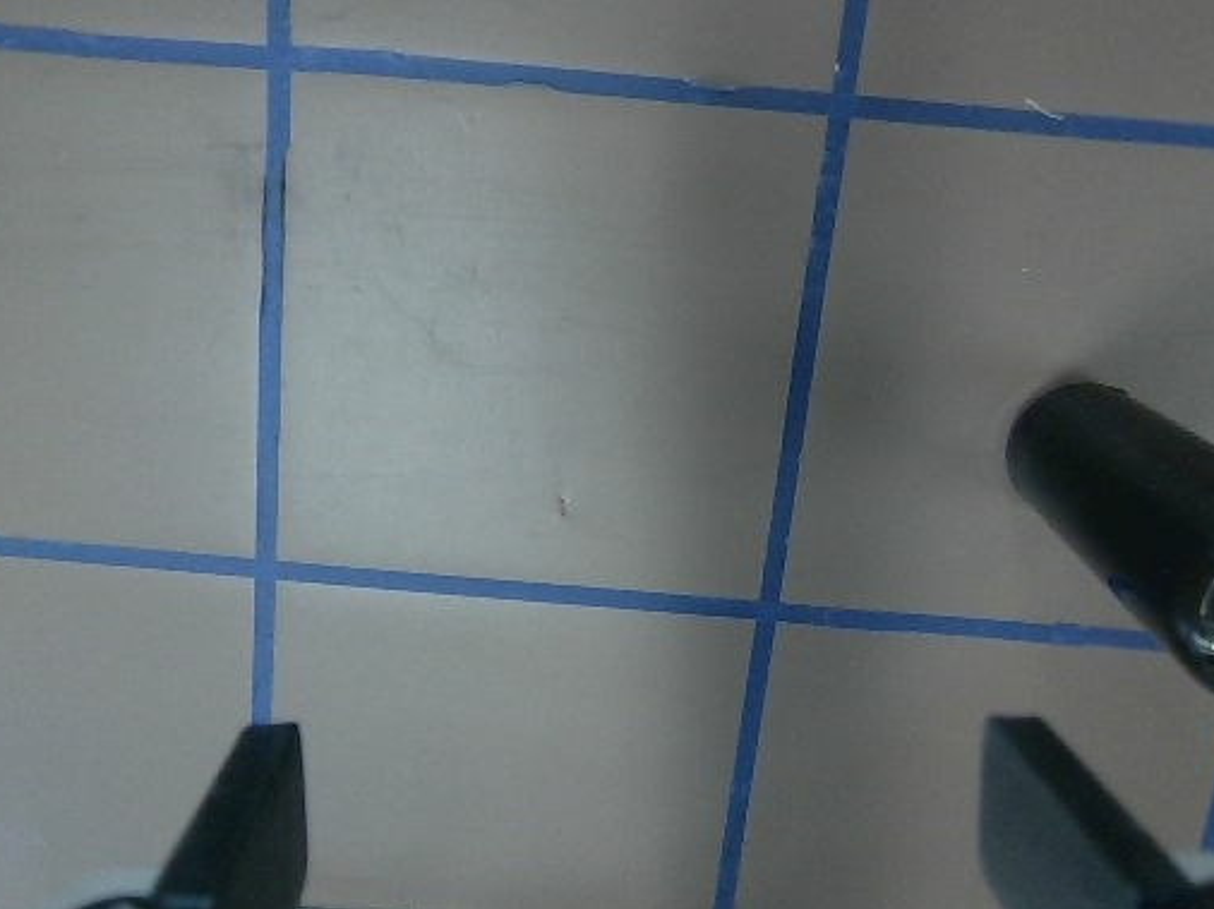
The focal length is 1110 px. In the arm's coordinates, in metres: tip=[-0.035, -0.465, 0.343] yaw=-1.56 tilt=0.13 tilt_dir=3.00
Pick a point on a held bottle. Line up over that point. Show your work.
Held bottle: at (1167, 533)
Where the gripper would land: (591, 299)
Offset right in the image ≈ 0.195 m
Offset up in the image ≈ -0.057 m
Image right, in the arm's axes = (cos(yaw), sin(yaw)) = (cos(-1.56), sin(-1.56)) = (0.011, -1.000)
Image up, in the arm's axes = (-sin(yaw), cos(yaw)) = (1.000, 0.011)
Move = offset right × image right + offset up × image up = 0.195 × (0.011, -1.000) + (-0.057) × (1.000, 0.011) = (-0.055, -0.196) m
New position = tip + move = (-0.035, -0.465) + (-0.055, -0.196) = (-0.090, -0.661) m
Distance to move = √((-0.055)² + (-0.196)²) = 0.204 m
Already lined up (within 0.02 m)? 0.204 ≥ 0.02, so no
